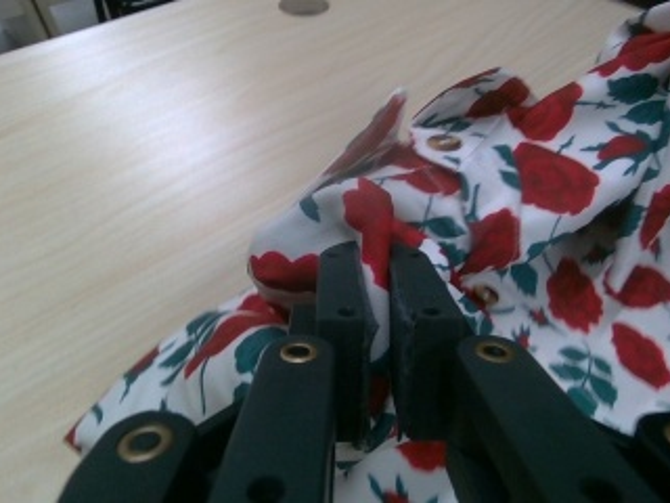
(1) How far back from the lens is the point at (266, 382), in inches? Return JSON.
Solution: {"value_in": 2.5}
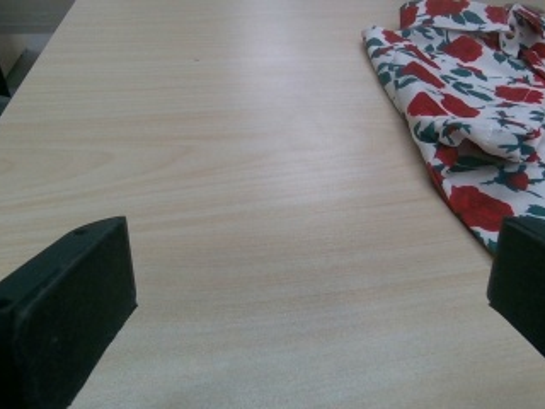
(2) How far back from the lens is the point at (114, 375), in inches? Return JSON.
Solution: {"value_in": 4.6}
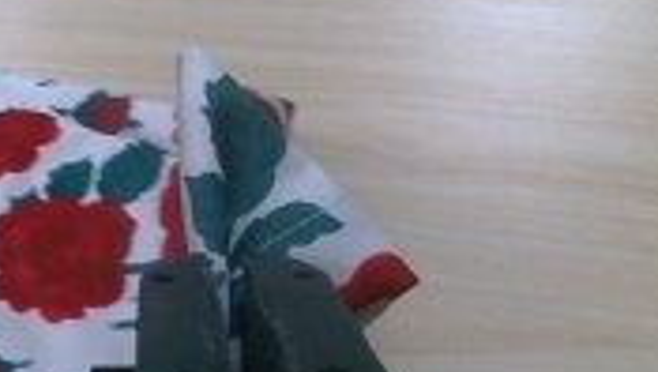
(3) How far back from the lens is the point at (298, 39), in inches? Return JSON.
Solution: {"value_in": 9.9}
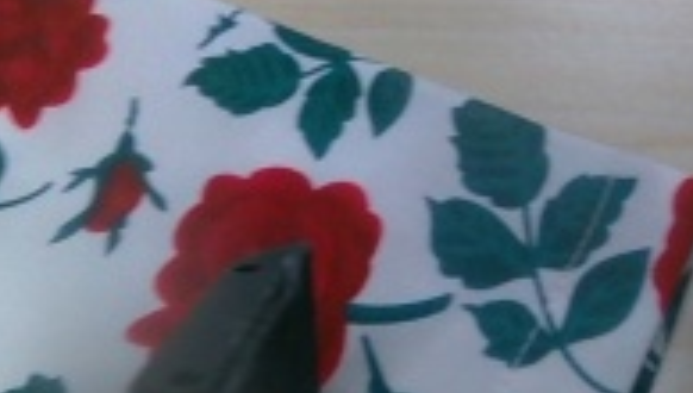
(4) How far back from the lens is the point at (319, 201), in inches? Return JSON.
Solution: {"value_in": 4.7}
